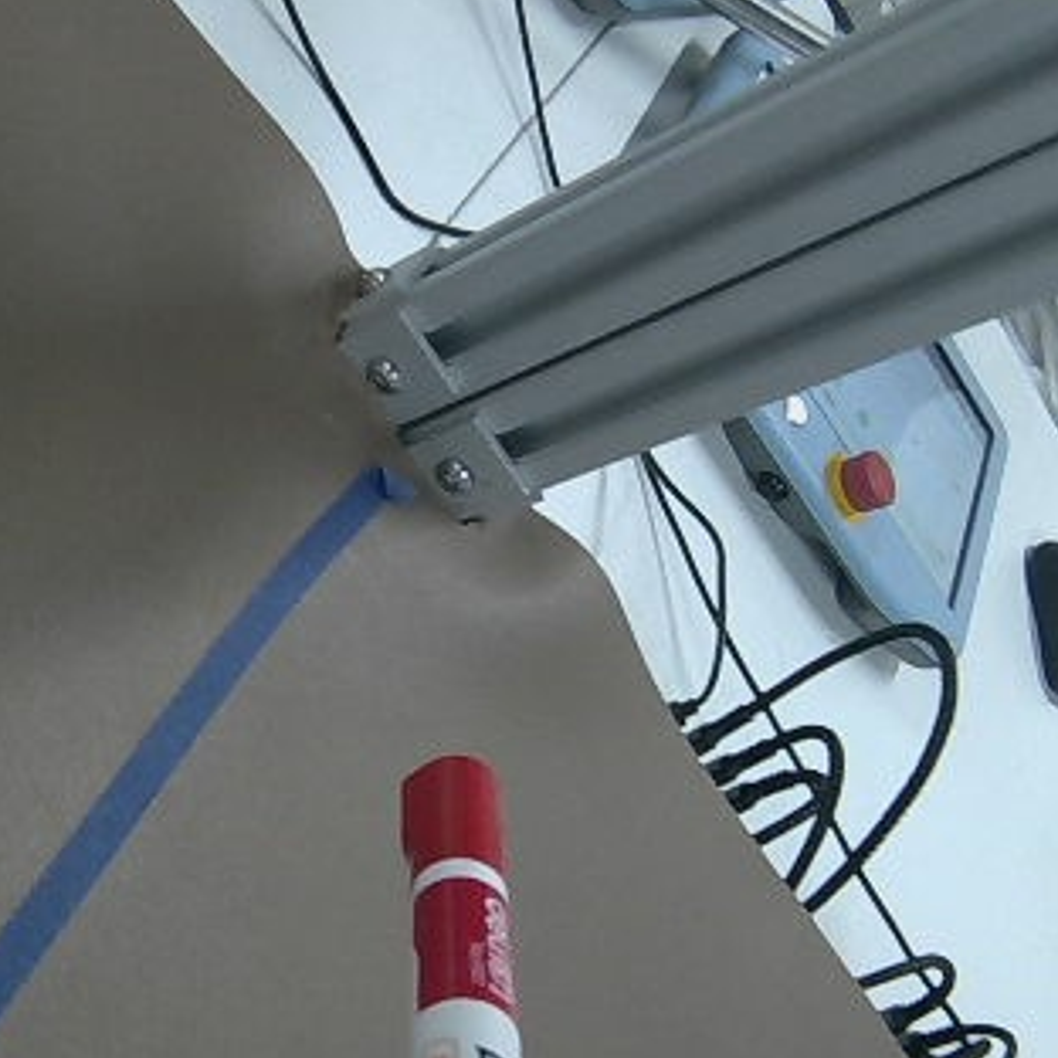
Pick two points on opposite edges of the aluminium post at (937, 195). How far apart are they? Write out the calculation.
True size ≈ 6.4 cm
Endpoints: (872, 28), (985, 319)
Size in pixels = √((985 - 872)² + (319 - 28)²) = 312 px
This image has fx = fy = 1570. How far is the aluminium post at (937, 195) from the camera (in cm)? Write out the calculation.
Distance = focal length × true size / size in pixels = 1570 × 6.4 / 312 = 32.2 cm
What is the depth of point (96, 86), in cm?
37.0
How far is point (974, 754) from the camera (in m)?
0.887
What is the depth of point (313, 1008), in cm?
34.8
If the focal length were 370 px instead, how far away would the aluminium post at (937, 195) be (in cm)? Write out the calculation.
Distance = focal length × true size / size in pixels = 370 × 6.4 / 312 = 7.6 cm
